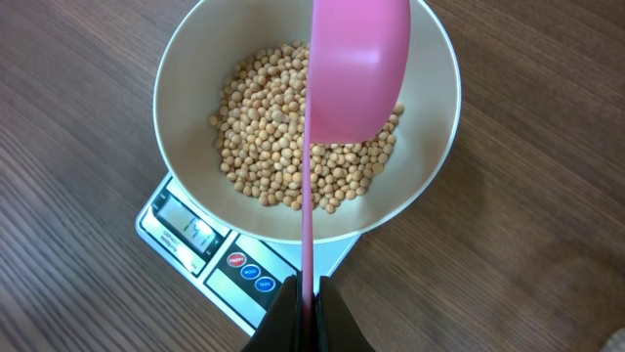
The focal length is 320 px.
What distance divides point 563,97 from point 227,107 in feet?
0.896

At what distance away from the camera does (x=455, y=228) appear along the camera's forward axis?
248 millimetres

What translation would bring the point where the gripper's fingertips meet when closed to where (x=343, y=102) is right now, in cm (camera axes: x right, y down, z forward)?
(1.1, -5.9, 0.9)

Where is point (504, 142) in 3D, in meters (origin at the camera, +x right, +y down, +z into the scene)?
(0.160, -0.027, 0.257)

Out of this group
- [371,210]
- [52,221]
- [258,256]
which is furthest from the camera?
[52,221]

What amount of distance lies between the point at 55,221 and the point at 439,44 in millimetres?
336

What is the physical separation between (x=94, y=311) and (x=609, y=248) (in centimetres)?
40.8

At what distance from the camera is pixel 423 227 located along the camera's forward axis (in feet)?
0.820

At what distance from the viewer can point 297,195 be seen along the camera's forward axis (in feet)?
0.710

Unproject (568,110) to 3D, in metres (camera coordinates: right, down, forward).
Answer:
(0.213, -0.053, 0.257)

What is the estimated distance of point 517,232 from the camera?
24.3 centimetres

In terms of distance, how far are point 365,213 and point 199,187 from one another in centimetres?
9.6

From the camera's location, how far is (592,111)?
0.839 feet

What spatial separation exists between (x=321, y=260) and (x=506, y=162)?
168 mm

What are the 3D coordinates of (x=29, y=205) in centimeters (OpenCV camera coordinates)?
(-25.4, 2.8, 28.4)

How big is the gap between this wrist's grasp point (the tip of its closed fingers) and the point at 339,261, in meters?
0.141

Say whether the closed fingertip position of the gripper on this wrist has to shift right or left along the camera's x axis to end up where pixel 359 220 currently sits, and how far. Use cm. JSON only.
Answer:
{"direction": "right", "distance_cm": 2.8}

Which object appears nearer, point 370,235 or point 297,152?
point 297,152

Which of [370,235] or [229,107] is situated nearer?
[229,107]

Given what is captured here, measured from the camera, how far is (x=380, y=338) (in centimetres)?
23.7

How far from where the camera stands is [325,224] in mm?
187

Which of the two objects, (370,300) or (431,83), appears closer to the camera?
(431,83)

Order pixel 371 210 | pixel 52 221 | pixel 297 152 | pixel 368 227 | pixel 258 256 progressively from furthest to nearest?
1. pixel 52 221
2. pixel 258 256
3. pixel 297 152
4. pixel 371 210
5. pixel 368 227

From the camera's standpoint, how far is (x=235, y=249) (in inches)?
9.48

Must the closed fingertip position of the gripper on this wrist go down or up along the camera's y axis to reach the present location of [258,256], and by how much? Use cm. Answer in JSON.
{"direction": "down", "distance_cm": 2.6}

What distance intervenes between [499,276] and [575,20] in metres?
0.231

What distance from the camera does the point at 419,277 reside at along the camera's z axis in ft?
0.797
